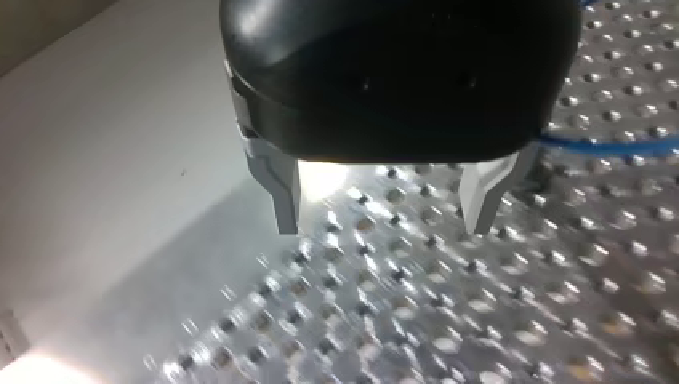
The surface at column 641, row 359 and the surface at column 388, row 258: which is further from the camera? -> the surface at column 388, row 258
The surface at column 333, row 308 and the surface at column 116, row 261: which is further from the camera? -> the surface at column 116, row 261
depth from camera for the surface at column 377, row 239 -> 20.7 centimetres
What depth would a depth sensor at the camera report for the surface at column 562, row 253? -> 18.5 centimetres
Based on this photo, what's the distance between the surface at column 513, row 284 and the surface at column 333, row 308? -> 6.9 centimetres
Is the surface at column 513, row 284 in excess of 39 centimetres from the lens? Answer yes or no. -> no
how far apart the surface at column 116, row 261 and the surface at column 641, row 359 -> 21.9 centimetres
